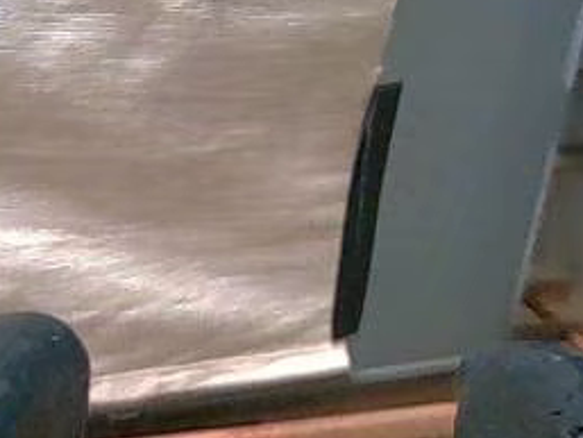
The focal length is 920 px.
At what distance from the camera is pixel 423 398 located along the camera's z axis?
0.419m

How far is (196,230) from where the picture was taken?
34.0cm

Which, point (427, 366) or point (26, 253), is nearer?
point (26, 253)

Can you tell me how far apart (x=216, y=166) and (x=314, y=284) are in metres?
0.069

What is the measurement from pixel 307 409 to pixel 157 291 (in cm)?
9.6

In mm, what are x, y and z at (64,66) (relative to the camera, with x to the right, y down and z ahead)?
(-74, -49, 295)

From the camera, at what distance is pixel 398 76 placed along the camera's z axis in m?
0.332

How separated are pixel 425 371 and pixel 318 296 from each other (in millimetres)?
72

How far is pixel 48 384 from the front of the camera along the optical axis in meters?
0.083

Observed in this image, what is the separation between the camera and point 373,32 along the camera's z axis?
12.56 inches

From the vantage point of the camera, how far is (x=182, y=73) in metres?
0.307

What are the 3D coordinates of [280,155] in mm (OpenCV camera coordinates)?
(-5, -23, 334)

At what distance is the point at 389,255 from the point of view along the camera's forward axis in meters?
0.374

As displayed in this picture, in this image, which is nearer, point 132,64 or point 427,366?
point 132,64

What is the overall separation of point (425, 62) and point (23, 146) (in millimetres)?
143

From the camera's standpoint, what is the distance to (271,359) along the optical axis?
1.237ft

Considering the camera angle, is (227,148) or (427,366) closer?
(227,148)

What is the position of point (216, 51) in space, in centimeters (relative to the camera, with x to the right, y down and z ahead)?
(-2.6, -5.5, 30.6)

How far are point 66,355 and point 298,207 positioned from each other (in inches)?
10.18

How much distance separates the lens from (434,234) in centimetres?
37.8

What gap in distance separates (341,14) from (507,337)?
0.185m
